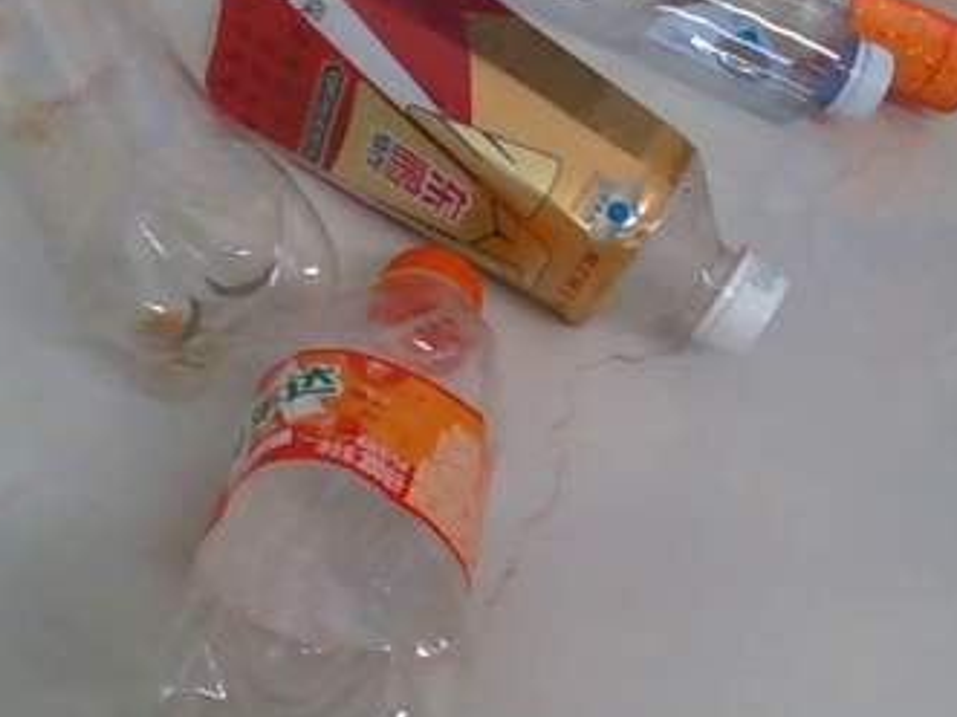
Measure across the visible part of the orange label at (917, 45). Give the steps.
Actual span ≈ 4.1 cm
Edge pixels: (898, 98), (932, 9)
Span in pixels = sqrt((932 - 898)^2 + (98 - 9)^2) = 95 px
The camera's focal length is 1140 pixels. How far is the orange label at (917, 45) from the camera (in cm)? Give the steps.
Distance = focal length * actual span / span in pixels = 1140 * 4.1 / 95 = 49.2 cm
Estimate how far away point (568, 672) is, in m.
0.287
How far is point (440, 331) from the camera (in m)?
0.274
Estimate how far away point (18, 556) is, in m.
0.248
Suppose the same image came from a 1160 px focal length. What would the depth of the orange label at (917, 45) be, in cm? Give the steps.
Distance = focal length * actual span / span in pixels = 1160 * 4.1 / 95 = 50.1 cm
